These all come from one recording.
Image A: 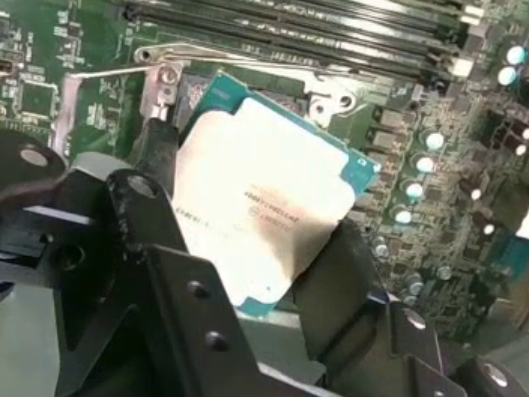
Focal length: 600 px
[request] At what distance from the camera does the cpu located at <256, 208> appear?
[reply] around 14.3 cm
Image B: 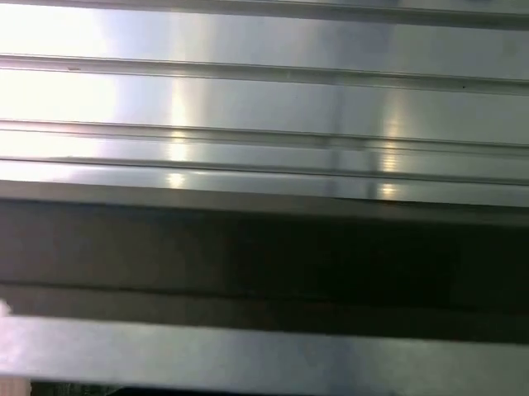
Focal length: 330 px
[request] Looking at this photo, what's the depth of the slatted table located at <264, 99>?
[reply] around 20.1 cm
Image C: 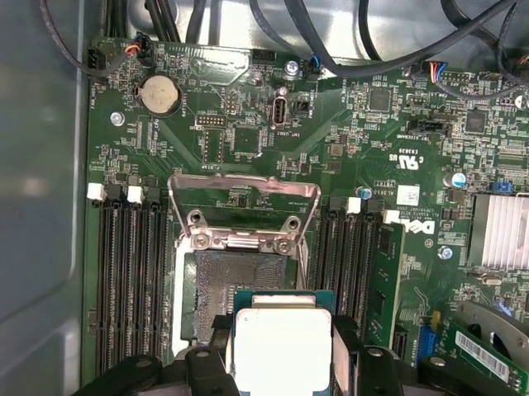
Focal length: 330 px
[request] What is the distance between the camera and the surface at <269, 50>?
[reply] around 18.0 cm
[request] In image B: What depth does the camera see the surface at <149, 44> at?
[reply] around 19.5 cm
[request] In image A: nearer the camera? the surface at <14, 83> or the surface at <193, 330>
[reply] the surface at <193, 330>
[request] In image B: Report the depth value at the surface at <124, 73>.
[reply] around 19.9 cm
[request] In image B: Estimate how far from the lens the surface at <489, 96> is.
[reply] around 19.7 cm
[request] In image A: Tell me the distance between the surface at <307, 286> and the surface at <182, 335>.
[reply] around 7.8 cm
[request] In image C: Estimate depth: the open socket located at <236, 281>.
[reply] around 19.0 cm
